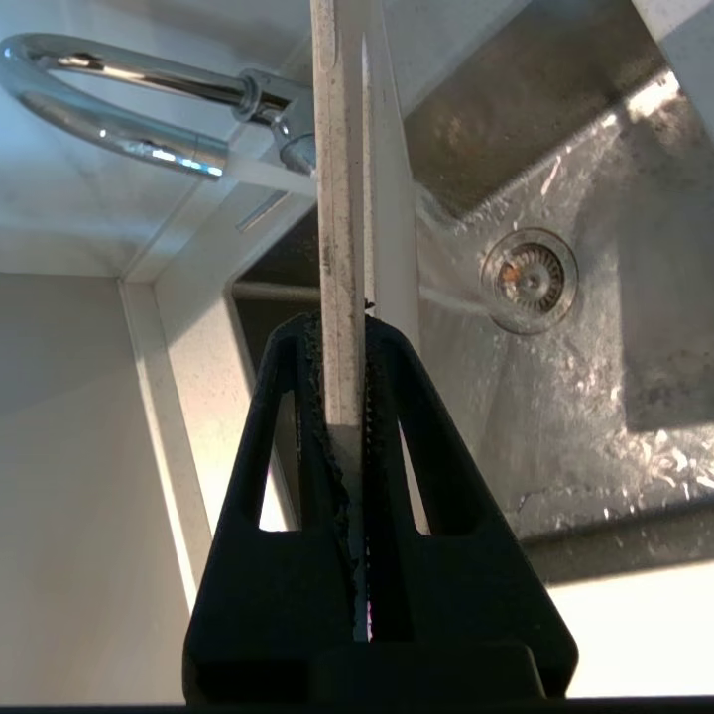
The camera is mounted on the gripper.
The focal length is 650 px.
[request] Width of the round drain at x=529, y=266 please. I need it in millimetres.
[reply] about 104 millimetres
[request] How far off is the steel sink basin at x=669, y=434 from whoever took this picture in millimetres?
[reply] about 583 millimetres
